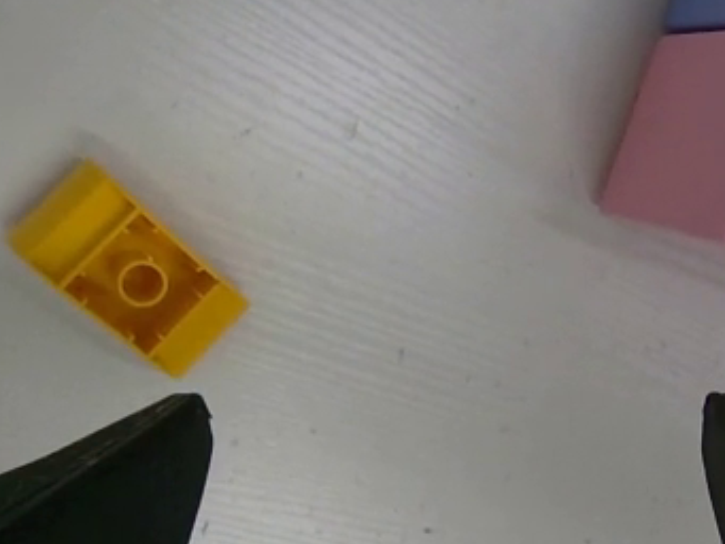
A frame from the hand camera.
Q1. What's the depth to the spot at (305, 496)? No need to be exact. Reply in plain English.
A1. The range from the camera to the spot at (305, 496) is 30 centimetres.

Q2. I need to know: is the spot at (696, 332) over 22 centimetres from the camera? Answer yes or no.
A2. Yes.

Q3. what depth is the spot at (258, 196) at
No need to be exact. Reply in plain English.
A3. The distance from the camera to the spot at (258, 196) is 27 centimetres.

